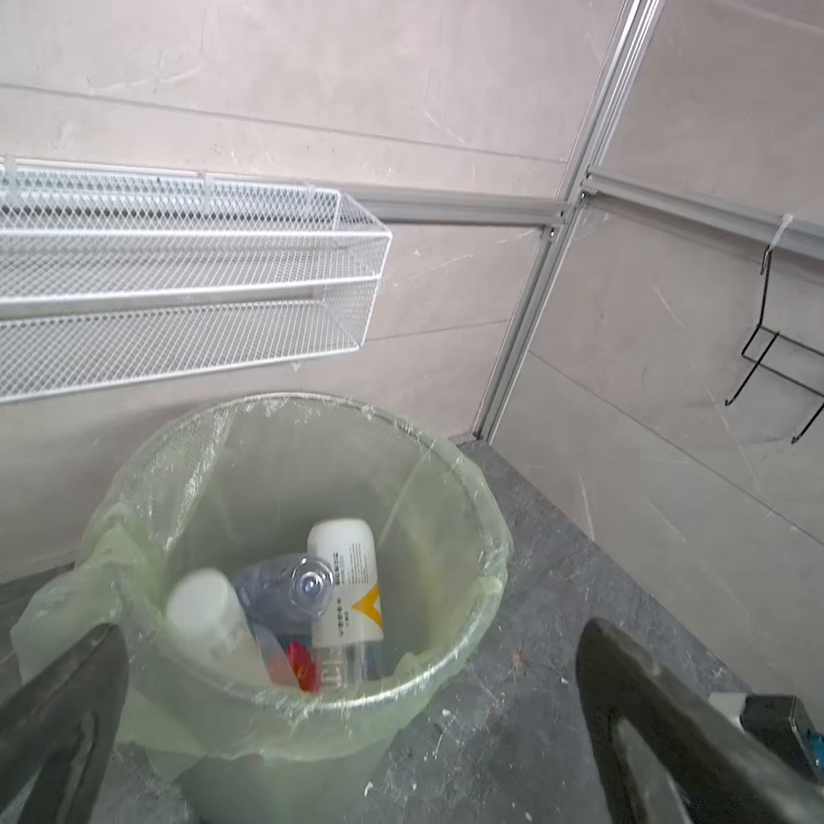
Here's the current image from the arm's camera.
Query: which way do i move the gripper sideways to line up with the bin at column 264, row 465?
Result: left
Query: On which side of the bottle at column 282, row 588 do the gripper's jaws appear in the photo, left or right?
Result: right
